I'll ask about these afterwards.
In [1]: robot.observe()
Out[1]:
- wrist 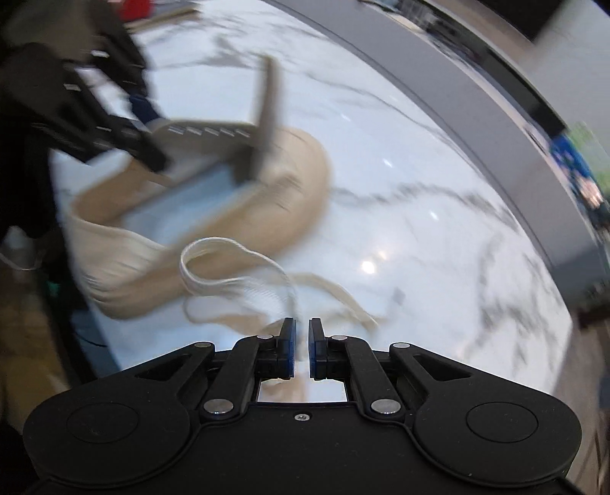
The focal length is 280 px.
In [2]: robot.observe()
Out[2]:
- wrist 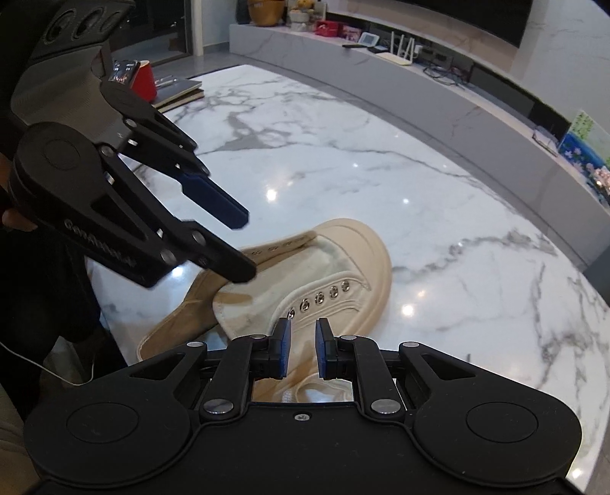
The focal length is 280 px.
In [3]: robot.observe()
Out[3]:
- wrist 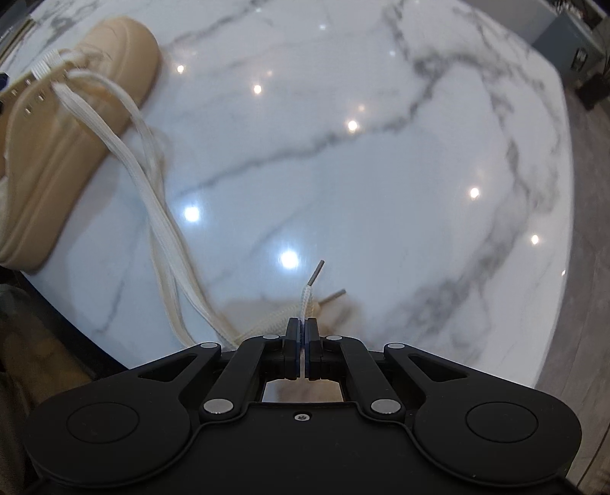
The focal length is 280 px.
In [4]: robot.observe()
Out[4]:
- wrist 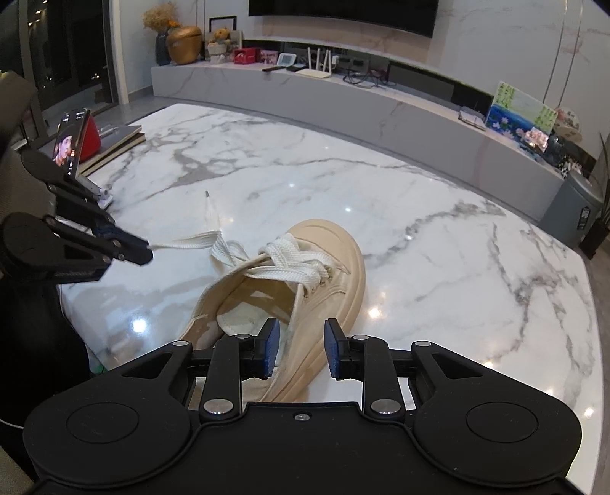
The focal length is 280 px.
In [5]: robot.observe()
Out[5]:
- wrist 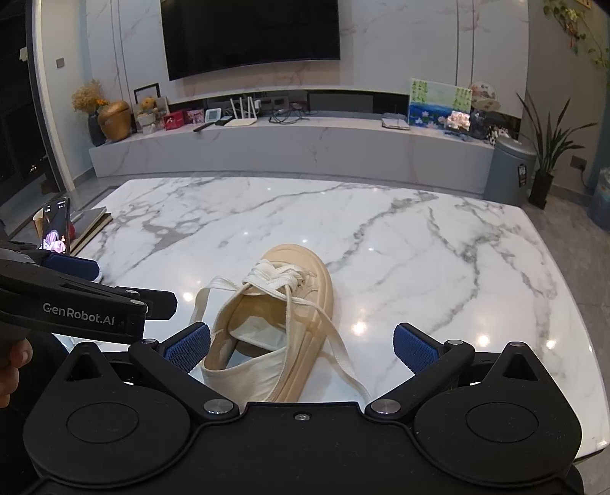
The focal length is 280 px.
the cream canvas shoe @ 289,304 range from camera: 0.249 meters
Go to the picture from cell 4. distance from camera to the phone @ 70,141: 0.275 meters
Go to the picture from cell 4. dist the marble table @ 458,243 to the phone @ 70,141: 0.581 meters
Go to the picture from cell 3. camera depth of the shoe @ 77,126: 0.146 meters
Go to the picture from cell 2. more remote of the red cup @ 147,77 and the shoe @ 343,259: The red cup
